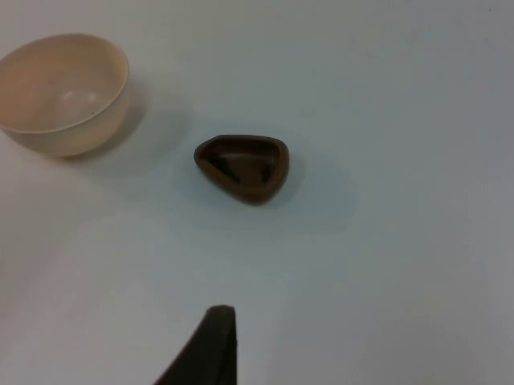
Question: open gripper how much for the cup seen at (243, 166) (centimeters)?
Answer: 8.9

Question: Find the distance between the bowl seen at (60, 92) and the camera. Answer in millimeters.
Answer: 549

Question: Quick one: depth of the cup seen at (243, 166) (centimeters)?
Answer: 49.0

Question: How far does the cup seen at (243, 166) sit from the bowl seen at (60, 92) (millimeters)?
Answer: 230

